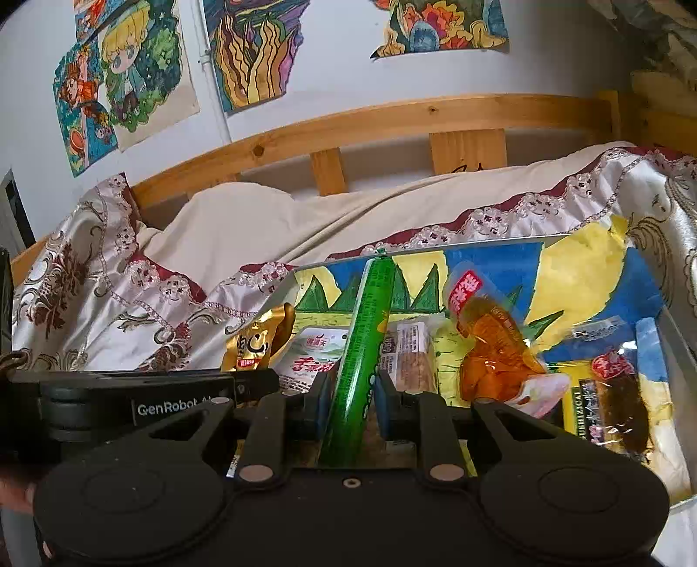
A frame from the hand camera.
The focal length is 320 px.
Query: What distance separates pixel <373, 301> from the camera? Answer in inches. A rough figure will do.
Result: 6 inches
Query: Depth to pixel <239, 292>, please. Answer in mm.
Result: 382 millimeters
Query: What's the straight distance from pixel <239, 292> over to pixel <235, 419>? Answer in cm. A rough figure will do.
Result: 32 centimeters
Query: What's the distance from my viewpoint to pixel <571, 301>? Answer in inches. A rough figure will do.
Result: 9 inches
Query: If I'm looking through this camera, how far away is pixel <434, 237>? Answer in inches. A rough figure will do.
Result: 14 inches
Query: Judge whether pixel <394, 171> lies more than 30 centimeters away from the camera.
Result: Yes
